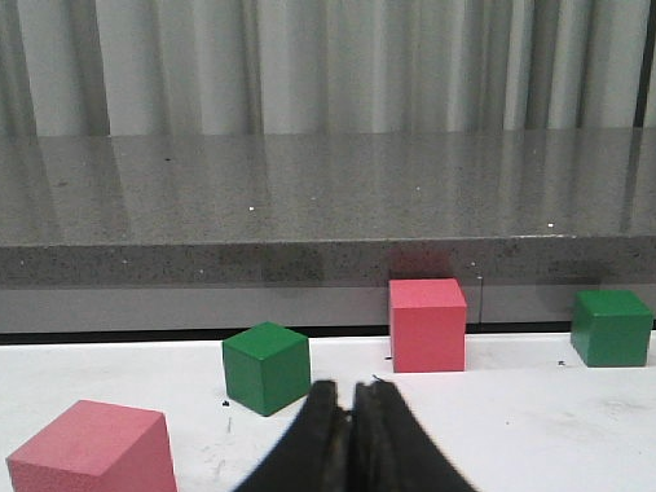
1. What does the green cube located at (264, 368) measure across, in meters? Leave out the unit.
0.065
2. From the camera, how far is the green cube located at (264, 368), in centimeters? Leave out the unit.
46.0
